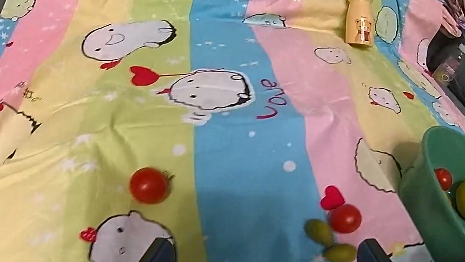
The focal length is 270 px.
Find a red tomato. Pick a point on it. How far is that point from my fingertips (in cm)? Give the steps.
Where the fingertips would meet: at (268, 240), depth: about 13.1 cm
Red tomato: at (344, 219), depth: about 23.2 cm
Ahead = object depth - fingertip depth = 23.2 - 13.1 = 10.1 cm
Right of the fingertips: about 6.8 cm
Down from the fingertips: about 0.9 cm
Straight-line distance = sqrt(ahead^2 + right^2 + down^2) = sqrt(10.1^2 + 6.8^2 + 0.9^2) = 12.2 cm
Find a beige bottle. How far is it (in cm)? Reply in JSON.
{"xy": [358, 21], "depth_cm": 51.3}
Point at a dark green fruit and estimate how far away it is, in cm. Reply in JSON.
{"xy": [317, 230], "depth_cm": 22.6}
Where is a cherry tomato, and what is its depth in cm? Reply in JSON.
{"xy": [442, 174], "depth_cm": 31.1}
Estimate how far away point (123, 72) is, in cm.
28.1
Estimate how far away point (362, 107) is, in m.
0.39
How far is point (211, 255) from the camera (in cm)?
20.2
